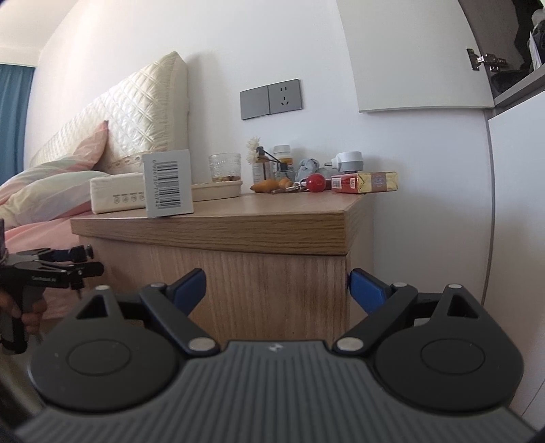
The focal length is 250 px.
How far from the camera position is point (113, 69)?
854mm

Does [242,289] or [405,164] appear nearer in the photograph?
[242,289]

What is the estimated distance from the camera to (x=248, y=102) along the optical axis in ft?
2.116

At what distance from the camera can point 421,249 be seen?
53.0 cm

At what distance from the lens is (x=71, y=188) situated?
0.417 metres

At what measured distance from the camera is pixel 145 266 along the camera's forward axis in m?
0.226

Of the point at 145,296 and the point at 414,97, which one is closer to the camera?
the point at 145,296

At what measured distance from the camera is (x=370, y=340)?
0.188 feet

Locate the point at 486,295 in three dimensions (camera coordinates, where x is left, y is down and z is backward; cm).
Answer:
(-53.6, 21.5, -45.2)

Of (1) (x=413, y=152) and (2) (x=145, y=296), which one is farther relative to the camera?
(1) (x=413, y=152)

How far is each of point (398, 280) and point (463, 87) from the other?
0.497m

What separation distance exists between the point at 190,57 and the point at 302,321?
33.78 inches

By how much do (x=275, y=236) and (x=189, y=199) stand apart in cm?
8.2

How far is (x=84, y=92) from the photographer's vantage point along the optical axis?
0.966 metres

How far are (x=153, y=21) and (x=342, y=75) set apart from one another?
0.850m

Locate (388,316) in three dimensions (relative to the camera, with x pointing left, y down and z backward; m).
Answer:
(-0.034, 0.032, -0.066)

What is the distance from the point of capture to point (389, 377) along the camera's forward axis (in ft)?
0.140

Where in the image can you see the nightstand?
(265,211)
